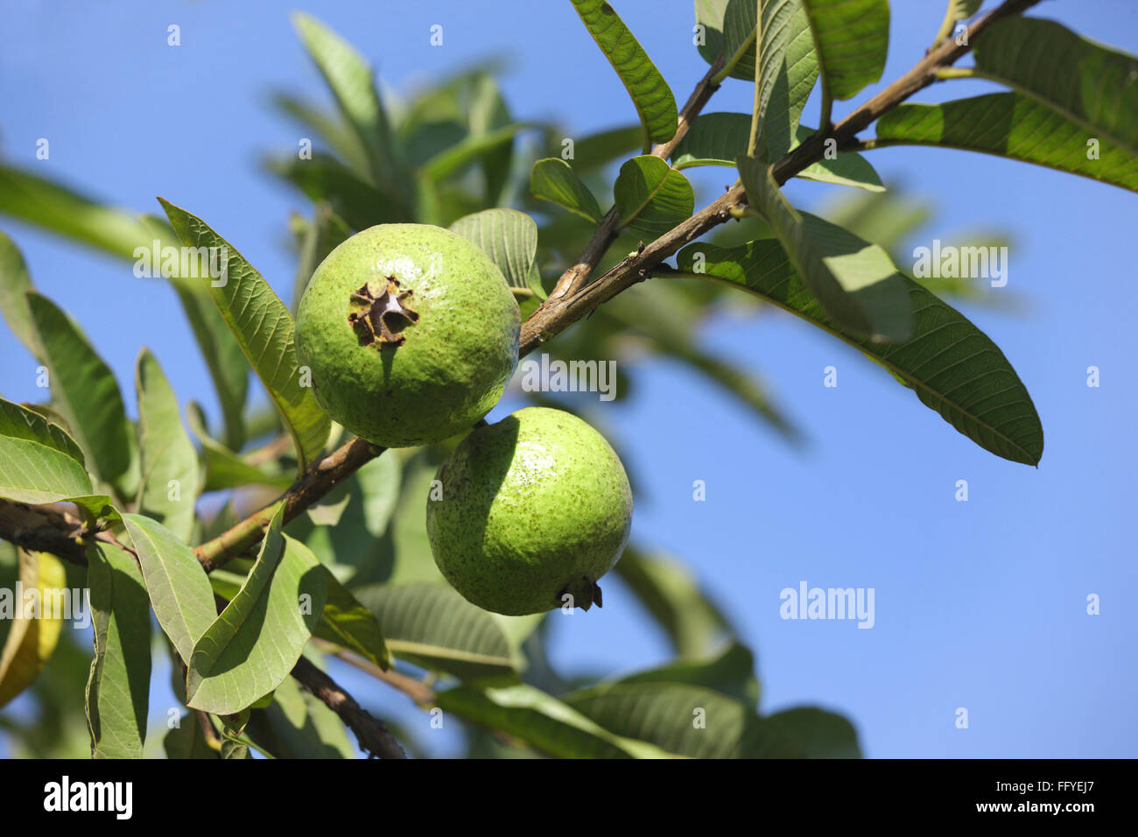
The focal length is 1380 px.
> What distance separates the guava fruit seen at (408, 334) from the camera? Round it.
approx. 41cm
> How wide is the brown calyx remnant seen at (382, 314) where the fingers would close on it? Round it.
approx. 2cm
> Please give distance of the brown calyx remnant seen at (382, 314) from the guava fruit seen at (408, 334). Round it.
approx. 1cm
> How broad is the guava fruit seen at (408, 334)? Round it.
approx. 7cm
